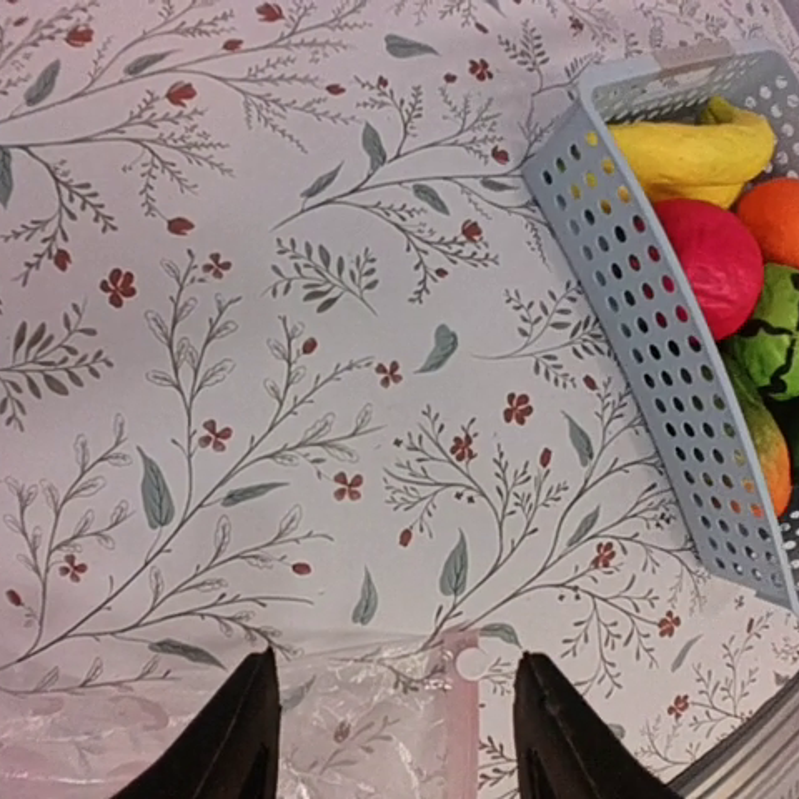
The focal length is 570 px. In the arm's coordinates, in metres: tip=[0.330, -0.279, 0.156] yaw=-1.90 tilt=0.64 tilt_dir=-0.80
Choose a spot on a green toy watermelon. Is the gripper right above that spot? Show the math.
Green toy watermelon: pixel (788, 345)
Where the gripper would land: (287, 551)
Gap right in the picture ≈ 0.236 m
Gap up in the picture ≈ 0.092 m
Picture right, in the arm's axes = (cos(yaw), sin(yaw)) = (cos(-1.90), sin(-1.90)) = (-0.323, -0.946)
Picture up, in the arm's axes = (-sin(yaw), cos(yaw)) = (0.946, -0.323)
Move = gap right × picture right + gap up × picture up = 0.236 × (-0.323, -0.946) + 0.092 × (0.946, -0.323) = (0.011, -0.253) m
New position = tip + move = (0.330, -0.279) + (0.011, -0.253) = (0.341, -0.532) m
Length of the move = √(0.011² + (-0.253)²) = 0.253 m
Lined up (within 0.02 m)? 0.253 ≥ 0.02, so no
